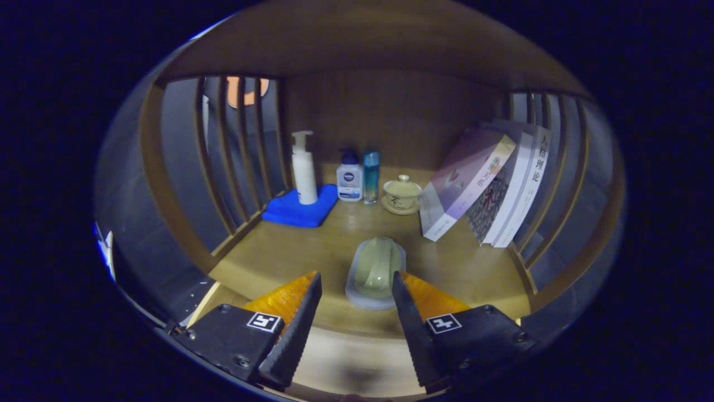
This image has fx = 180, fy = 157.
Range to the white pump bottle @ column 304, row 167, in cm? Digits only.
36.2
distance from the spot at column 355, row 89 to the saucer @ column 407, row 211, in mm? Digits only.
322
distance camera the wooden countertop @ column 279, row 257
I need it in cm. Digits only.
25.9
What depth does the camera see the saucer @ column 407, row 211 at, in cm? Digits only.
35.5
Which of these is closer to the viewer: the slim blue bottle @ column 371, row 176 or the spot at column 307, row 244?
spot at column 307, row 244
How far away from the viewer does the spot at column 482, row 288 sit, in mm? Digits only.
185
